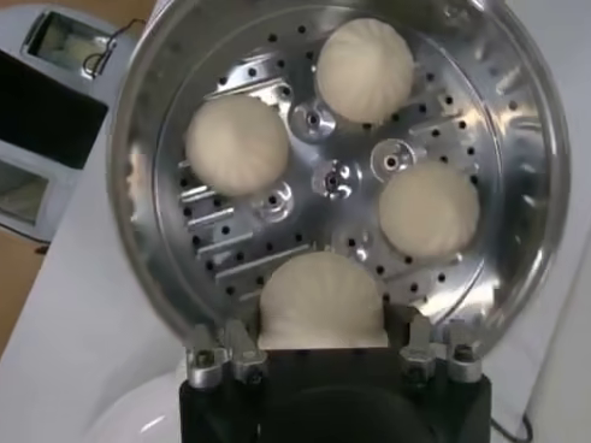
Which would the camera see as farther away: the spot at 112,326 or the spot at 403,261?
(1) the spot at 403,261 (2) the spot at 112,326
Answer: (2) the spot at 112,326
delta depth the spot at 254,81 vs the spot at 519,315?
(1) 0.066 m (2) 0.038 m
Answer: (1) 0.066 m
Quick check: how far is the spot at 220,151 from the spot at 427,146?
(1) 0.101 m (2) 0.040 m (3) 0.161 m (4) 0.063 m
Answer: (3) 0.161 m
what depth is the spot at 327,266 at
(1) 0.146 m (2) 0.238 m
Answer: (2) 0.238 m
